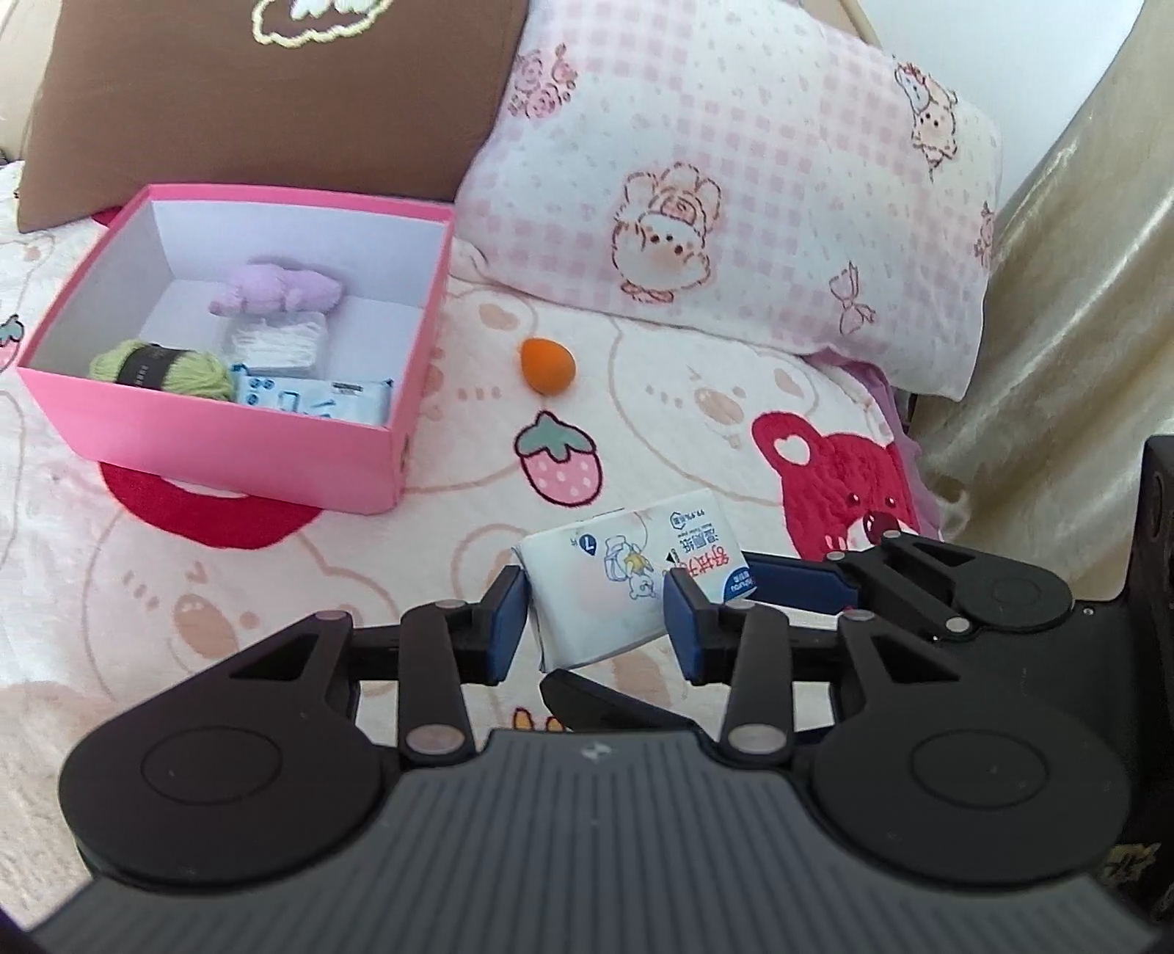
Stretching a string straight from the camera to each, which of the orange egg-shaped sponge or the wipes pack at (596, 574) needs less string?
the wipes pack
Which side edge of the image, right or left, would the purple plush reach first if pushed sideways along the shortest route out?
left
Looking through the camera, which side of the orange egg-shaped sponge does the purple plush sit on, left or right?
left
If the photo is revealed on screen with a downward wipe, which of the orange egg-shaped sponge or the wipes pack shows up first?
the orange egg-shaped sponge
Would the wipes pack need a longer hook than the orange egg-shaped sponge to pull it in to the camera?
no
